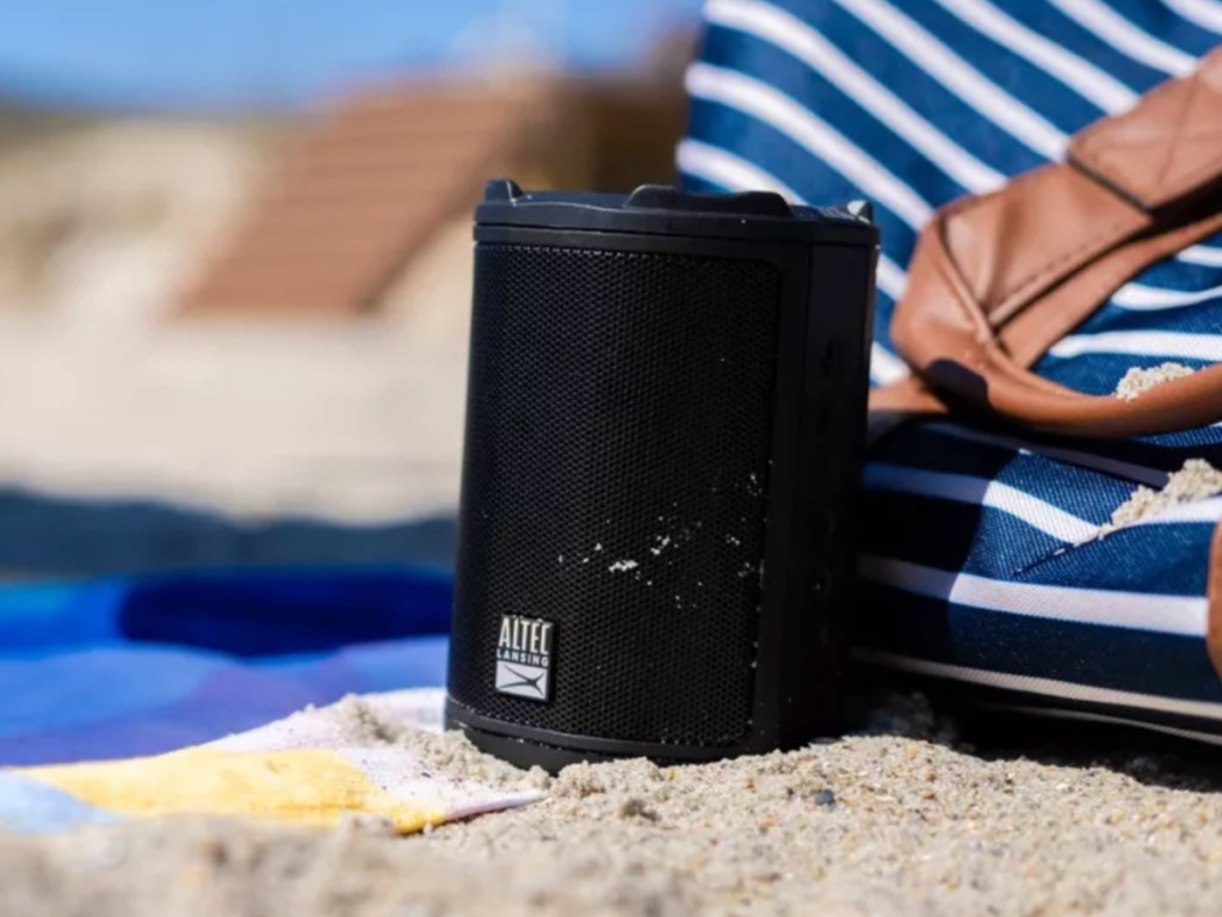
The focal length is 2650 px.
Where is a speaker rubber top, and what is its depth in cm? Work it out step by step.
Location: (677, 215)
Edge pixels: (479, 204), (875, 226)
Size in the image = √((875 − 479)² + (226 − 204)²) = 397 px
Physical size ≈ 7.3 cm
Depth = focal length × physical size / size in the image = 2650 × 7.3 / 397 = 48.7 cm
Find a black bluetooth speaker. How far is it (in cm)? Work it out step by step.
Location: (656, 474)
Edge pixels: (622, 754), (691, 196)
Size in the image = √((691 − 622)² + (754 − 196)²) = 562 px
Physical size ≈ 10.5 cm
Depth = focal length × physical size / size in the image = 2650 × 10.5 / 562 = 49.5 cm
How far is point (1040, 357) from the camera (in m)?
0.544
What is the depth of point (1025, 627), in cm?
50.2
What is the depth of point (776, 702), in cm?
49.9
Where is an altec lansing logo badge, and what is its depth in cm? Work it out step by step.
Location: (524, 658)
Edge pixels: (523, 617), (526, 697)
Size in the image = √((526 − 523)² + (697 − 617)²) = 80 px
Physical size ≈ 1.5 cm
Depth = focal length × physical size / size in the image = 2650 × 1.5 / 80 = 49.7 cm
